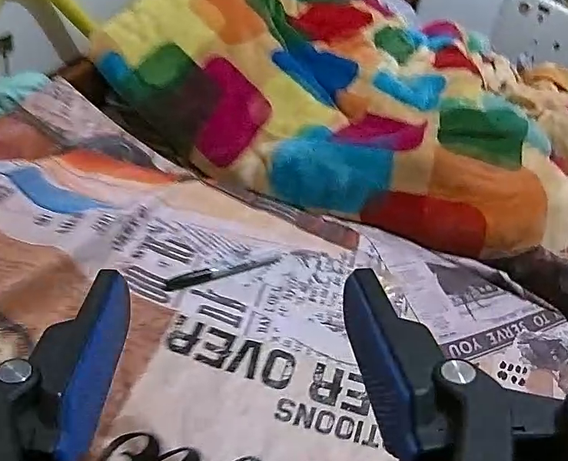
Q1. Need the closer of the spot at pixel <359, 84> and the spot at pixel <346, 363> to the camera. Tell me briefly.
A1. The nearer one is the spot at pixel <346, 363>.

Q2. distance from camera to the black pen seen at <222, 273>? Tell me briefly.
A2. The camera is 48.9 cm from the black pen seen at <222, 273>.

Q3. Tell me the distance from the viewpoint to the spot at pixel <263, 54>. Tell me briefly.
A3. The depth is 75.8 cm.

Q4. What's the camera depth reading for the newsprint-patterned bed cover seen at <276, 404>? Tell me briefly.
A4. Looks like 39.9 cm.

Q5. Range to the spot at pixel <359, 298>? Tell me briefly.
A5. 10.5 cm, roughly.

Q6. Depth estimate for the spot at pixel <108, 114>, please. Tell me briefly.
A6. Around 82.3 cm.

